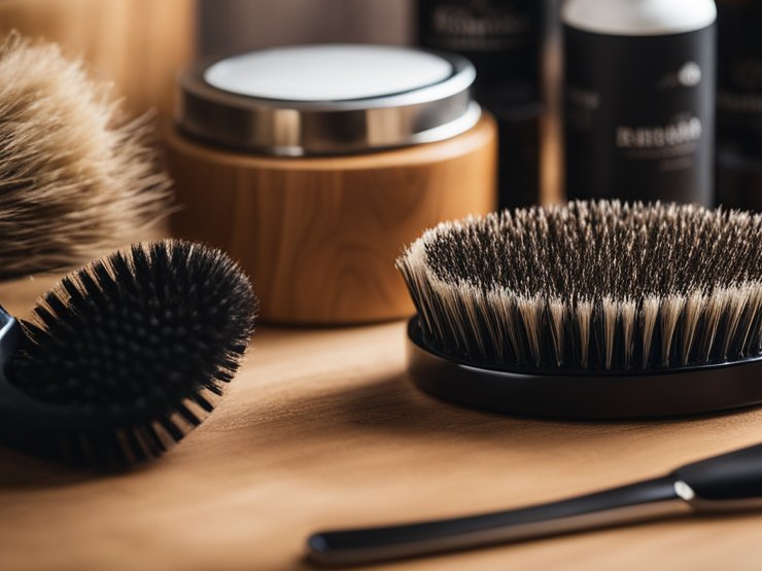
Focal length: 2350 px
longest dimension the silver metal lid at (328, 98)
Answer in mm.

approximately 78 millimeters

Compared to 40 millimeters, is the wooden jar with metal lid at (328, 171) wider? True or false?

true

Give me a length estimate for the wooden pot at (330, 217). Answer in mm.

approximately 87 millimeters

